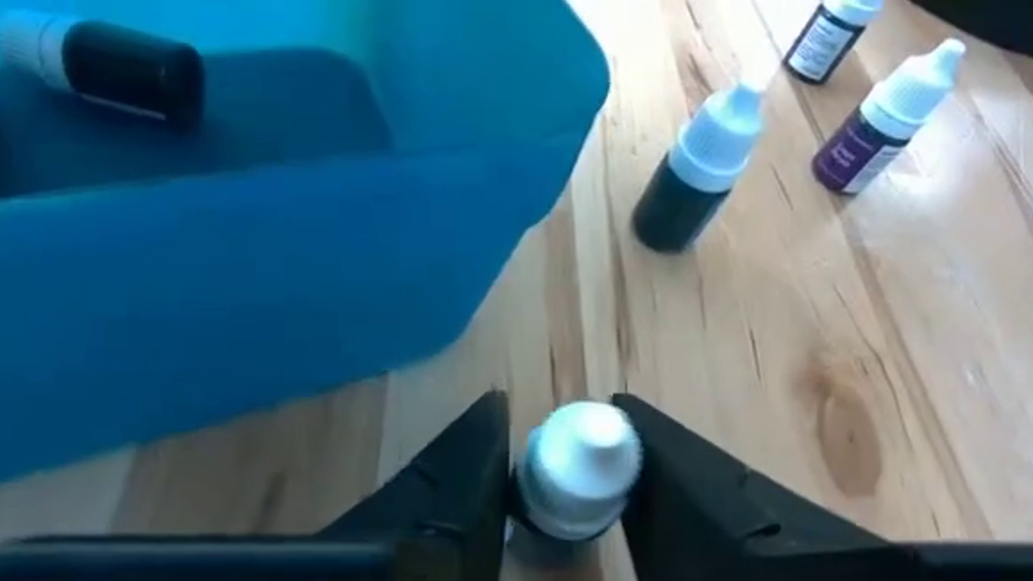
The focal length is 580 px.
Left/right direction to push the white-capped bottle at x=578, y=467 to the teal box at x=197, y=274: left.
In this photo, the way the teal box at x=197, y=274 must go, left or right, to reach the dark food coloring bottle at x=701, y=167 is right.
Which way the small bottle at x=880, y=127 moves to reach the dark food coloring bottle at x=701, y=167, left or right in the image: left.
